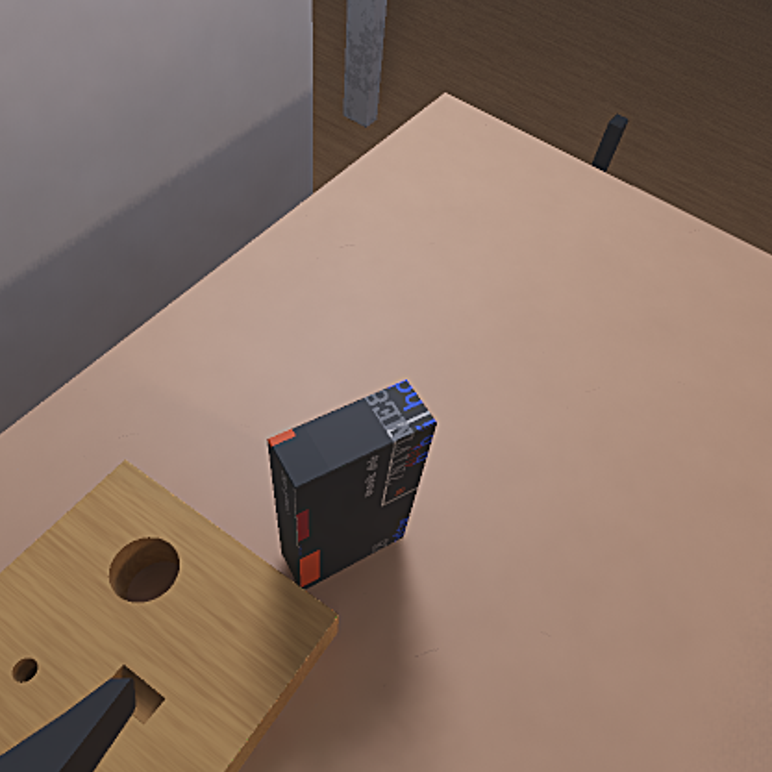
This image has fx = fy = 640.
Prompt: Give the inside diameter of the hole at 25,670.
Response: 1.4 centimeters.

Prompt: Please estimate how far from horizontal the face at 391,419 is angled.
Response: 0 degrees.

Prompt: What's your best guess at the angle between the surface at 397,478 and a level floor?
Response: 90 degrees.

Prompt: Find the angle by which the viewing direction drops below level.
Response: 55 degrees.

